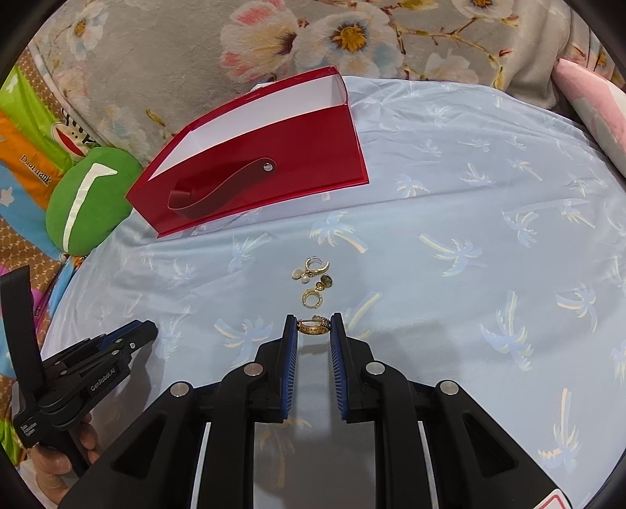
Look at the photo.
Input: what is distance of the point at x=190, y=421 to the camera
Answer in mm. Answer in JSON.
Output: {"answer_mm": 52}
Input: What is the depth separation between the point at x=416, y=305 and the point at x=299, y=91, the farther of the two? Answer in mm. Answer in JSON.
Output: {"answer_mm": 214}
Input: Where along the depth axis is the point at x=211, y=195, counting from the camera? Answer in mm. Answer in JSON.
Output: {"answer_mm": 234}
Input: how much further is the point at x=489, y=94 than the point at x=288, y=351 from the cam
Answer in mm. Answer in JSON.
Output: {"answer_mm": 206}
